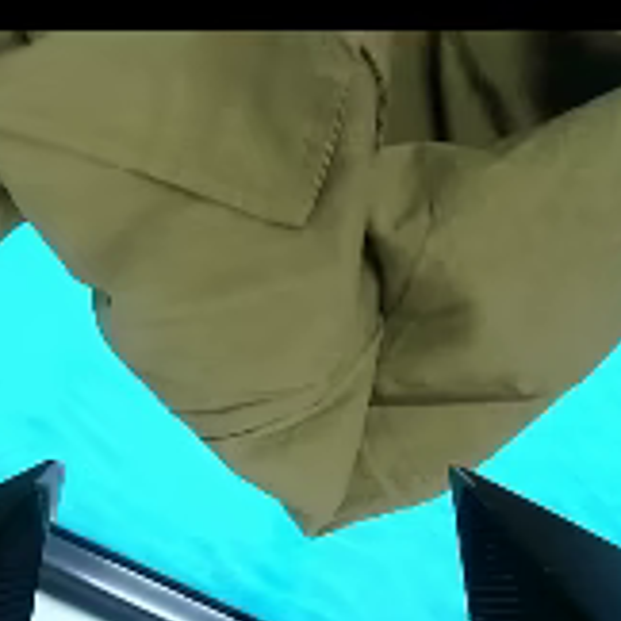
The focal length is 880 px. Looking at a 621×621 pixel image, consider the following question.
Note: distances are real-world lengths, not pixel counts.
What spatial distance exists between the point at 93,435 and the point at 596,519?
202mm

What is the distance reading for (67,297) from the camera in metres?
0.349

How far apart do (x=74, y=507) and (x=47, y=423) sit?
37 mm

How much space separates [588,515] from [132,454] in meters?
0.183

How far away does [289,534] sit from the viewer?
0.351 meters

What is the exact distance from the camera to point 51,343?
350mm

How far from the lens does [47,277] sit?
349 mm

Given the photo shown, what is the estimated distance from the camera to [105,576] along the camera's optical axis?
1.168 ft

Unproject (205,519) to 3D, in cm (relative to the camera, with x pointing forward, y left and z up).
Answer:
(35.2, 4.3, -8.5)

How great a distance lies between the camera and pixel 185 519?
0.352m

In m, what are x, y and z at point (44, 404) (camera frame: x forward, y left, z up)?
(0.351, 0.109, -0.038)

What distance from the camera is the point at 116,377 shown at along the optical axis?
0.349 meters

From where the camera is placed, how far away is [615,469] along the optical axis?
347 mm

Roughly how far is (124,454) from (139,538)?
36mm

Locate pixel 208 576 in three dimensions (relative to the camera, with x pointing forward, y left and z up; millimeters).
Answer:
(354, 42, -110)

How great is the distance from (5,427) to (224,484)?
93 mm

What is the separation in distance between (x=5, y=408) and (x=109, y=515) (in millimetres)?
61

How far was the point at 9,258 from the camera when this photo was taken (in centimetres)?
34.9
